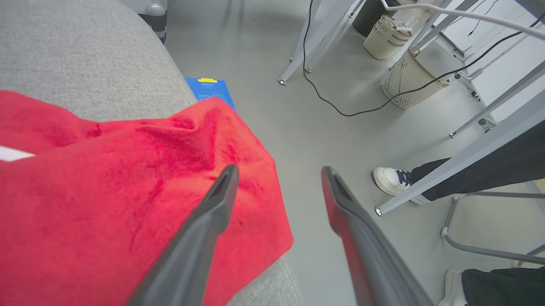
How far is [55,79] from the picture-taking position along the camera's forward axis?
0.175 m

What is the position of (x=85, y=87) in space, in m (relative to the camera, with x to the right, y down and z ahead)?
(-0.174, -0.060, 0.187)

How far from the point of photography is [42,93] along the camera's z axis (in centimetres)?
16.3

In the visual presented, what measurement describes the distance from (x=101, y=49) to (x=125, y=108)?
0.093 m

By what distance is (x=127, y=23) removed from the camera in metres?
0.280

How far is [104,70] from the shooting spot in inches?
8.31

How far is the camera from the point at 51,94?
0.546 feet

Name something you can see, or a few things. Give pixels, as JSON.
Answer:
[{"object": "table leg", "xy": [459, 168]}, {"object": "floor", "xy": [340, 128]}]

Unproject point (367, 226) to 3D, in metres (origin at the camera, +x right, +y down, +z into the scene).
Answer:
(0.032, 0.025, 0.071)

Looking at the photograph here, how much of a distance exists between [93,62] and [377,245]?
0.288m

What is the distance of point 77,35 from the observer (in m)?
0.218

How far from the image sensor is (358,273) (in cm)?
6.3

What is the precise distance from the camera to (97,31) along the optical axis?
238 mm
